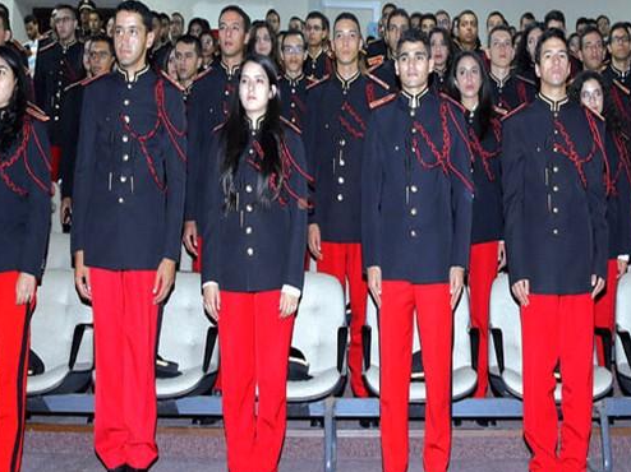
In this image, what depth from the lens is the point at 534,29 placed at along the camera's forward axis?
6.13 metres

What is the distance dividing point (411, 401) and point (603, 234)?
1060 millimetres

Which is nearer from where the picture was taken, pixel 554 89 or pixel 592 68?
pixel 554 89

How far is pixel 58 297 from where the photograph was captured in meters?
4.85

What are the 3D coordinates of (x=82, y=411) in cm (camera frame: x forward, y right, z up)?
(438, -104, -78)

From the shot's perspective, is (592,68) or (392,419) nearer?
(392,419)

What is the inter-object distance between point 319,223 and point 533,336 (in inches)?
61.4

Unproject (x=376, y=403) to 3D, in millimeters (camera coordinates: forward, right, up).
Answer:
(4393, 268, -744)

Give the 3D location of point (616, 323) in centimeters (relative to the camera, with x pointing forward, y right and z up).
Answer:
(466, 141, -41)

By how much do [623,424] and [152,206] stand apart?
8.12 feet

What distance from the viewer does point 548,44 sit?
4.11 m

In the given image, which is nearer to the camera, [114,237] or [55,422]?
[114,237]

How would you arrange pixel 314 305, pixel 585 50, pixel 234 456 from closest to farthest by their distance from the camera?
pixel 234 456 → pixel 314 305 → pixel 585 50

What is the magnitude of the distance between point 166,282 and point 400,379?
102 cm

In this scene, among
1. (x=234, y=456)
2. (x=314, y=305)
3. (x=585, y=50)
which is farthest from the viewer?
(x=585, y=50)

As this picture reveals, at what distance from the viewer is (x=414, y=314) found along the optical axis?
423cm

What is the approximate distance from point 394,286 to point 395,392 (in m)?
0.42

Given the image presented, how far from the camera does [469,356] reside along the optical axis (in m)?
4.65

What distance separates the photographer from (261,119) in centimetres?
401

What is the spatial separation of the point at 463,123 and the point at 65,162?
358 cm

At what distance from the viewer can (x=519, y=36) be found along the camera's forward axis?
6694 mm

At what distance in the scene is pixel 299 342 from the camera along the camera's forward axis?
15.3 ft

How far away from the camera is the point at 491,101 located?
4993mm
